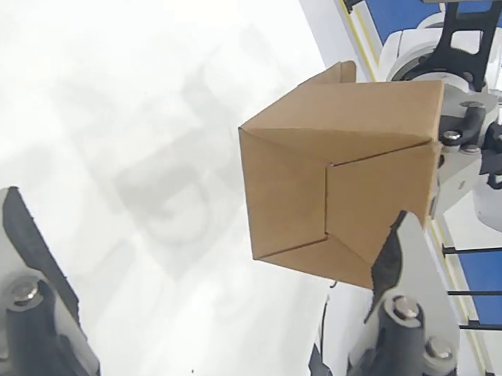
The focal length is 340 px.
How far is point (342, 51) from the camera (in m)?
2.561
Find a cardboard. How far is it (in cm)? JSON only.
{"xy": [343, 154], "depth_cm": 14.2}
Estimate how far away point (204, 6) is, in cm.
37.5
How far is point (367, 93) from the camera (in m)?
0.161
